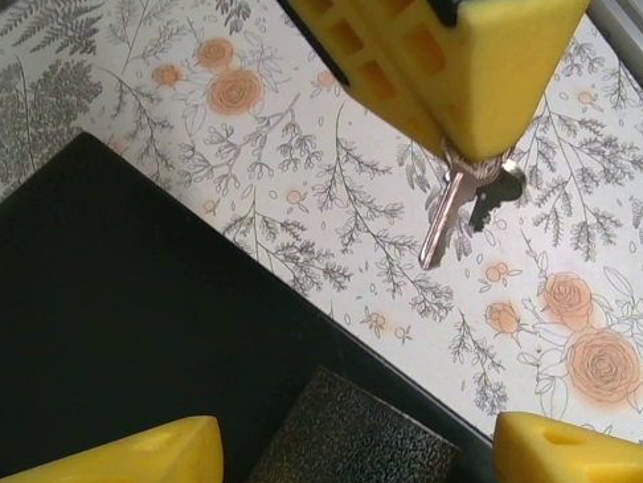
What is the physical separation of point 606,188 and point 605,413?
0.437 ft

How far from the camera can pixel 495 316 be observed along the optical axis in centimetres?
28.3

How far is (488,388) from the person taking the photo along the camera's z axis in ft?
0.883

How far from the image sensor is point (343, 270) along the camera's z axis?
306 mm

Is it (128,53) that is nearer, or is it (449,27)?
(449,27)

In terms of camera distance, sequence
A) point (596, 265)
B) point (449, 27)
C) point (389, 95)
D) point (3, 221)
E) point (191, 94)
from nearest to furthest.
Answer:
point (449, 27) < point (389, 95) < point (3, 221) < point (596, 265) < point (191, 94)

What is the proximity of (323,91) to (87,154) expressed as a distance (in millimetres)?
238

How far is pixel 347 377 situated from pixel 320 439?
1.4cm

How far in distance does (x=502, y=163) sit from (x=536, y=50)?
0.029 meters

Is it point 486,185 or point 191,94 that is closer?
point 486,185

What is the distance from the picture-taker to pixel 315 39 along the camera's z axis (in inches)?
4.87

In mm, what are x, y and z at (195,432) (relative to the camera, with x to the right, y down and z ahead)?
(-20, 31, 83)

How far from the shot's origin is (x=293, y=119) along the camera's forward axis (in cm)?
35.3

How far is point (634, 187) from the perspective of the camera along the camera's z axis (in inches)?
11.91

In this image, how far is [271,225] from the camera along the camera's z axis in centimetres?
32.3

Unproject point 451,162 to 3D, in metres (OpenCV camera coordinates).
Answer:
(0.029, -0.018, 0.115)

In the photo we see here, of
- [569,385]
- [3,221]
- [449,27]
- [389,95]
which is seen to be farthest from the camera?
[569,385]

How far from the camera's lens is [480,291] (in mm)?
290

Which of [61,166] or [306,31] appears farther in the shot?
[61,166]

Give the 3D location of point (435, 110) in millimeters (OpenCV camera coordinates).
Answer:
(25, -28, 109)

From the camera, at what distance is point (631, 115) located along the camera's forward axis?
1.055 feet

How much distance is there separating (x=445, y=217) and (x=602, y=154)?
25.8cm

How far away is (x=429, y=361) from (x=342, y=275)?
0.231 ft
